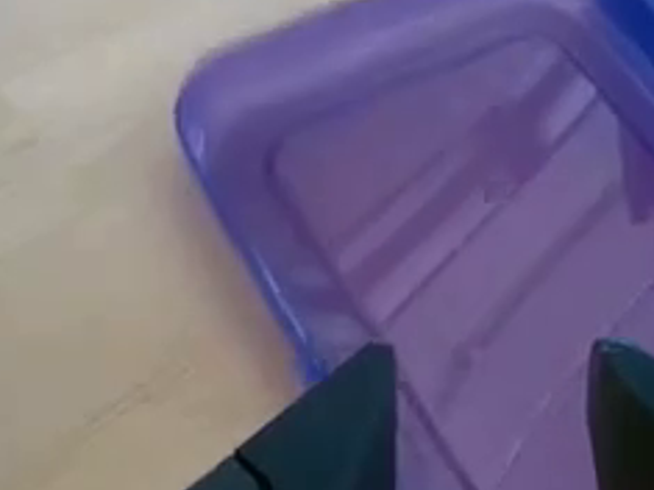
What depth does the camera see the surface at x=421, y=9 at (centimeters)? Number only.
28.7
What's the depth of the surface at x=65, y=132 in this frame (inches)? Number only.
9.5
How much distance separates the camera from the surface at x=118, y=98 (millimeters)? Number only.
249
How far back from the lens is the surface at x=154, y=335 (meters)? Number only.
0.213
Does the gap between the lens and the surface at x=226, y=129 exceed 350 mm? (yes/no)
No
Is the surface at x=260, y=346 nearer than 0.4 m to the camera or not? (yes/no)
Yes
